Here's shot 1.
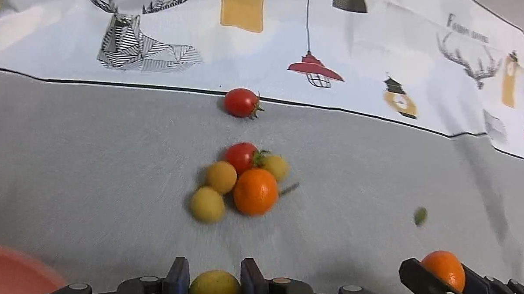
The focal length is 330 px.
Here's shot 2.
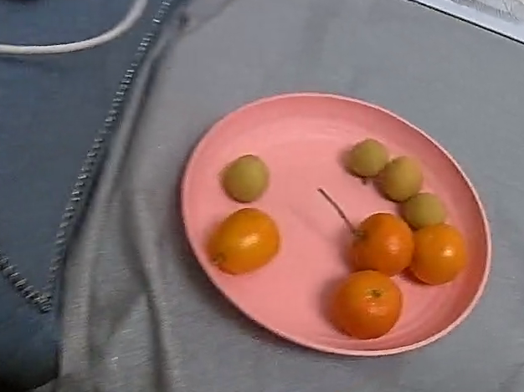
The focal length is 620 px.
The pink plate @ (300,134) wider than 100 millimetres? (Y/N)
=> Y.
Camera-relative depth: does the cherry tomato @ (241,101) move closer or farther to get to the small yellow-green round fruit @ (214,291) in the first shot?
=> closer
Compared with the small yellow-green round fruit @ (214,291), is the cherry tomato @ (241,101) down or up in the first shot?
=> up
